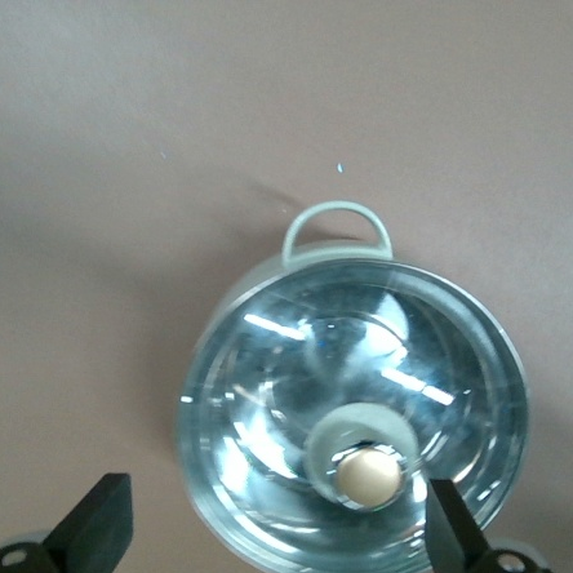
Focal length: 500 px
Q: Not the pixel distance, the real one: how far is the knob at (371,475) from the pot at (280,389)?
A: roughly 16.6 cm
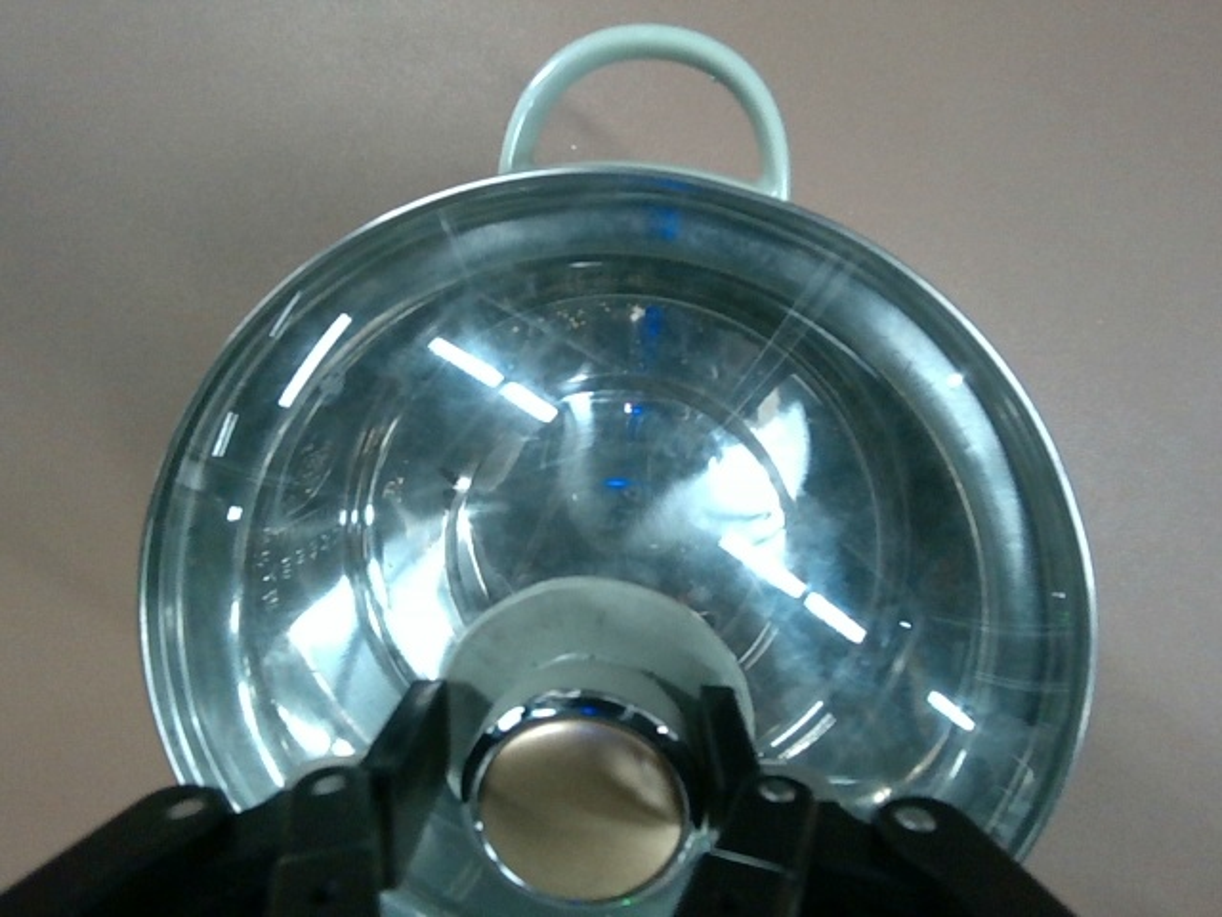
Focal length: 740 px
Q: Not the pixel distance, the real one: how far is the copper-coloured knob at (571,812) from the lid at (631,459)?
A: roughly 12.9 cm
